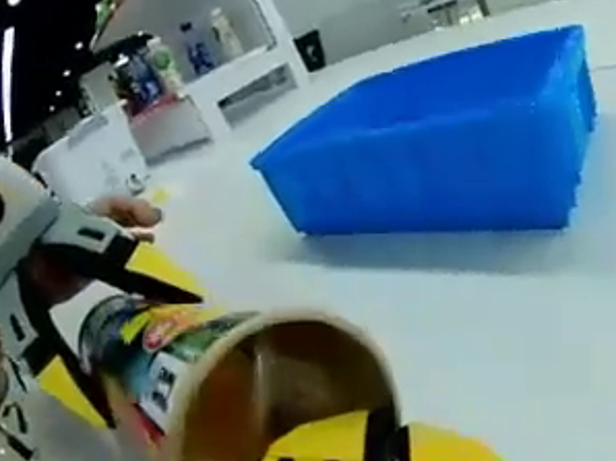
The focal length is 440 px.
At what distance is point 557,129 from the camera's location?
172mm

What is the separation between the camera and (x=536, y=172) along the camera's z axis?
0.191 metres

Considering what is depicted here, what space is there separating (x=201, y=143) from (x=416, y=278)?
1087mm

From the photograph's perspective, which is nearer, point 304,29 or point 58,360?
point 58,360

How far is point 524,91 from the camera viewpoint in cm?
31.0

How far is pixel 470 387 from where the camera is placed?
0.159 meters

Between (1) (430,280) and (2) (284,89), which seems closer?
(1) (430,280)

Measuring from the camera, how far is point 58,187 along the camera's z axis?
42.92 inches

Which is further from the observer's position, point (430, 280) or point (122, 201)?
point (122, 201)

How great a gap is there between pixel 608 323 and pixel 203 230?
1.444 ft

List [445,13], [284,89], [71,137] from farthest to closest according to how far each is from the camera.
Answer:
[445,13], [284,89], [71,137]

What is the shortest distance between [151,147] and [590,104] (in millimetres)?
1399

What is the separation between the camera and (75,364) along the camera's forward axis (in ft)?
0.630

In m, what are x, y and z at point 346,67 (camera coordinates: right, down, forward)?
(0.099, -0.462, 1.170)

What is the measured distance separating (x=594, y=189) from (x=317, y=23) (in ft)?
9.715

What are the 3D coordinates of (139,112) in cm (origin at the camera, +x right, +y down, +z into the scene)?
(-60.2, -39.7, 140.9)

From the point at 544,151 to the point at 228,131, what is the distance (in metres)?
1.042

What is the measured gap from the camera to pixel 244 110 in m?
1.416

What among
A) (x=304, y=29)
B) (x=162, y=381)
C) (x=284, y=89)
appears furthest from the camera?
(x=304, y=29)

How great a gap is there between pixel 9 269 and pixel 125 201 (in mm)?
103

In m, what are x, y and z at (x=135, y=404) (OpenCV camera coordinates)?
(-0.050, 0.049, 0.110)

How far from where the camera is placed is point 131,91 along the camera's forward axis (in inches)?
54.78

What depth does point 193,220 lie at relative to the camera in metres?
0.563
